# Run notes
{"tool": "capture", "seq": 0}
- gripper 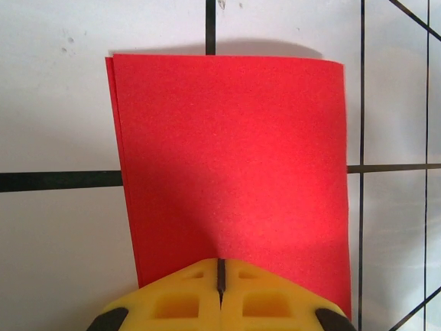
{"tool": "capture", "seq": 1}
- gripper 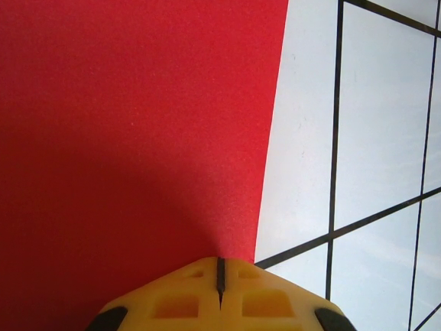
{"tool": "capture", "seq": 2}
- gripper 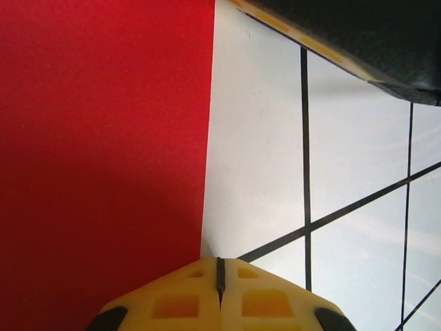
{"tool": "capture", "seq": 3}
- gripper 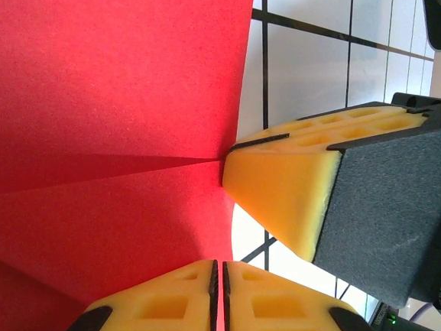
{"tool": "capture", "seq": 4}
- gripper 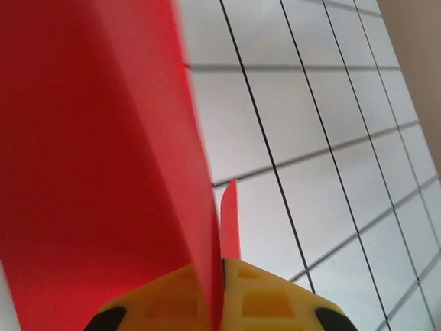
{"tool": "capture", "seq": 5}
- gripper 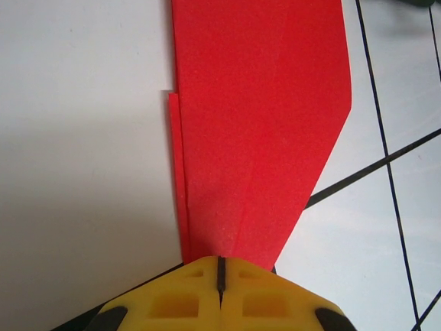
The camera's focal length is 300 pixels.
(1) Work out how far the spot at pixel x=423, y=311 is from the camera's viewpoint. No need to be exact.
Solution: Somewhere near 185 mm.
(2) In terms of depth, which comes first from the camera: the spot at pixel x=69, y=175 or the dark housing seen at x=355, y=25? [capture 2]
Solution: Going with the dark housing seen at x=355, y=25.
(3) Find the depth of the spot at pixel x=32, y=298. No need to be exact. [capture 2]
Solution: Estimated at 66 mm.
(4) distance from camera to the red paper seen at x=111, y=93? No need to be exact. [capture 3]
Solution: 75 mm, roughly.
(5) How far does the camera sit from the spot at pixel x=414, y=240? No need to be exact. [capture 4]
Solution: I'd estimate 422 mm.
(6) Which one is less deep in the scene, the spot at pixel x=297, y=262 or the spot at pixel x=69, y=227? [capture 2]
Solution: The spot at pixel x=69, y=227 is nearer.
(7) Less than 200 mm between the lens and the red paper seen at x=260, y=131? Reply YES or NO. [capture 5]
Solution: YES
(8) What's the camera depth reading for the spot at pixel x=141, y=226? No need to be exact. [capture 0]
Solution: About 80 mm from the camera.
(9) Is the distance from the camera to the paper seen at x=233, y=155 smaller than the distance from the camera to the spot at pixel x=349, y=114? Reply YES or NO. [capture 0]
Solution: YES
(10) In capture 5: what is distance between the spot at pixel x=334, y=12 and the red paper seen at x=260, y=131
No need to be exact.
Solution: 78 mm or so.
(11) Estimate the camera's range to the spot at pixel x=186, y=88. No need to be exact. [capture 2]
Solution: 83 mm, roughly.
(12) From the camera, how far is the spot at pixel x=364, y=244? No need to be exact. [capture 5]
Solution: Depth: 150 mm.
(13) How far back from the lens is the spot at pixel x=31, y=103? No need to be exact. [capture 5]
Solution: Its depth is about 70 mm.
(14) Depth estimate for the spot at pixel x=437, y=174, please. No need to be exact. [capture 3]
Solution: Depth: 81 mm.
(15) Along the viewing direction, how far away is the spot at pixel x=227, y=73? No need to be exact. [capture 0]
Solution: 90 mm from the camera.
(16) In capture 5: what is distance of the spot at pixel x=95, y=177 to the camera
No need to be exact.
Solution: Around 78 mm.
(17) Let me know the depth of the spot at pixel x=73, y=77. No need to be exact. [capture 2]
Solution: 65 mm, roughly.
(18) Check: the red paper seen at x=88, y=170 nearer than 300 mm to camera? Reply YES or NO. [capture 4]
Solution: YES
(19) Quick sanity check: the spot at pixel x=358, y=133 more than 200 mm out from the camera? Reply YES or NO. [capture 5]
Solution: NO
